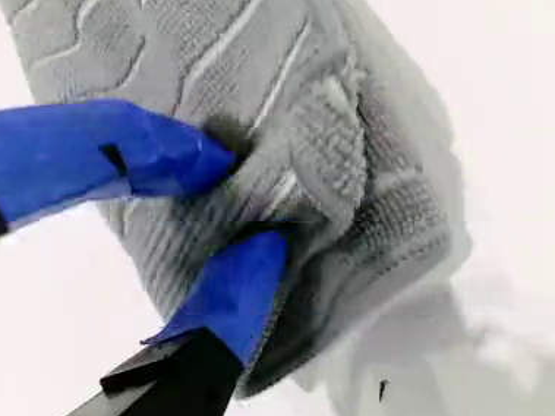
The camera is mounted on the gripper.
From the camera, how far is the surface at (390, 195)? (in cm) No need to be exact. In this image, the depth of the surface at (390, 195) is roughly 14 centimetres.
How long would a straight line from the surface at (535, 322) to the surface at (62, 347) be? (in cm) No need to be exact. A straight line from the surface at (535, 322) to the surface at (62, 347) would be 18 centimetres long.
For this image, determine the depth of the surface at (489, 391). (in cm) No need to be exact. In this image, the depth of the surface at (489, 391) is roughly 15 centimetres.
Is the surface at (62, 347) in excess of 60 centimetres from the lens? Nope
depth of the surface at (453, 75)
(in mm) In camera coordinates, the surface at (453, 75) has a depth of 145 millimetres.
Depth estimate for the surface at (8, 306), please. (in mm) The camera sees the surface at (8, 306) at a depth of 275 millimetres.
